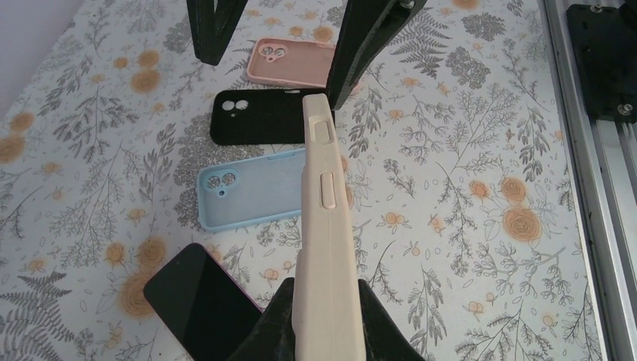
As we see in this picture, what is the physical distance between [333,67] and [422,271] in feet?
0.812

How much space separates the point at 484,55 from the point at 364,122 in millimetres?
208

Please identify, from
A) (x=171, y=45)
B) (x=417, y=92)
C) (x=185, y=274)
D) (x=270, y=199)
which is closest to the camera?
(x=185, y=274)

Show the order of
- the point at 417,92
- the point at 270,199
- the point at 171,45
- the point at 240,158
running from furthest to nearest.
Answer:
the point at 171,45 > the point at 417,92 > the point at 240,158 > the point at 270,199

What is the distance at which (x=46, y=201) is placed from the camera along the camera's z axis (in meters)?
0.367

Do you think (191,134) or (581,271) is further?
(191,134)

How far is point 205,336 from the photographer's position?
0.300 meters

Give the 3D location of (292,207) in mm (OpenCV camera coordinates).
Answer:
(-30, 30, 360)

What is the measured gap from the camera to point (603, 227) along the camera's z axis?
34.4 cm

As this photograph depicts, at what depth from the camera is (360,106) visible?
41.7cm

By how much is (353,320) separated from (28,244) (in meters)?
0.430

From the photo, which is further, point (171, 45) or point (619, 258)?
point (171, 45)

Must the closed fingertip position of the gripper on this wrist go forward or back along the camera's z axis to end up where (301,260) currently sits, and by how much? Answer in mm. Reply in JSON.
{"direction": "back", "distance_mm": 20}

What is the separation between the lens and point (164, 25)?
48.5 centimetres

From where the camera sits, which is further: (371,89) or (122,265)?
(371,89)

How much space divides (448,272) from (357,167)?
0.486ft

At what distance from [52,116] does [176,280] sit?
29.0 cm

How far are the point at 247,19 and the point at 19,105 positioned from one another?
326 millimetres

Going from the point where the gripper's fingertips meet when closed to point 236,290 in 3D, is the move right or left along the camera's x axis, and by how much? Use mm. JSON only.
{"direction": "left", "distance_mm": 82}

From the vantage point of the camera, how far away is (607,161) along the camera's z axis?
0.378 meters

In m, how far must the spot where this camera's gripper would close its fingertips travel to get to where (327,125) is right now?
0.065

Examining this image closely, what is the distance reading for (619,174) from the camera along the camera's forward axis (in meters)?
0.370

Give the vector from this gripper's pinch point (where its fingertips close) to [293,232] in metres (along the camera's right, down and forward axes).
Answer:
(-0.030, 0.022, 0.254)

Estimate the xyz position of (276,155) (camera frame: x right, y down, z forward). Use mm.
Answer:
(-50, -28, 381)

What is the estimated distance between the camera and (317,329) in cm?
6.1

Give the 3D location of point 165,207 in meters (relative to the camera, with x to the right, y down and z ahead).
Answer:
(-0.172, 0.032, 0.362)

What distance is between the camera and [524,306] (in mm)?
314
